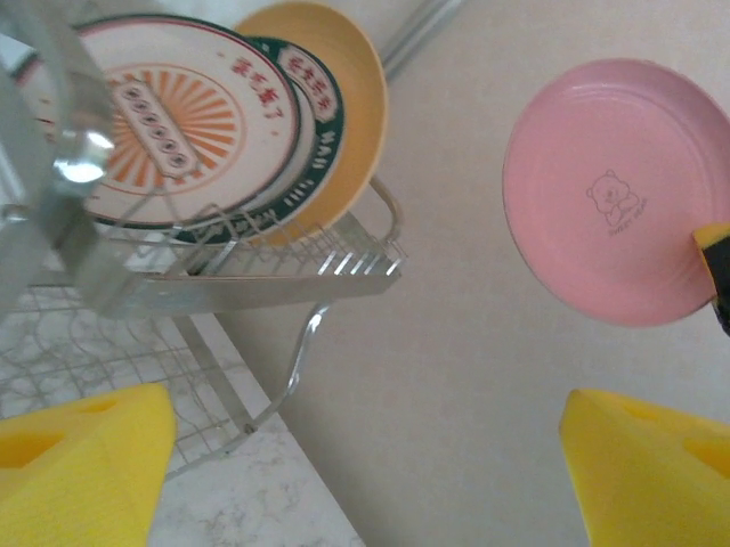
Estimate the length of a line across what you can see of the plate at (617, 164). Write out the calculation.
Actual size ≈ 19.7 cm
Edge pixels: (616, 59), (616, 323)
Size in pixels = 323 - 59 = 264 px
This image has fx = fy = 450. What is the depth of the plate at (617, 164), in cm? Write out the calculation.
Depth = focal length * actual size / size in pixels = 450 * 19.7 / 264 = 33.6 cm
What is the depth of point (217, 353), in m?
0.747
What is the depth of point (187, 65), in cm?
31.7
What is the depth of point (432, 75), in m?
0.701
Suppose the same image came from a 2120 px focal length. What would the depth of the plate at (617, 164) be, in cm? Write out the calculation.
Depth = focal length * actual size / size in pixels = 2120 * 19.7 / 264 = 158.2 cm
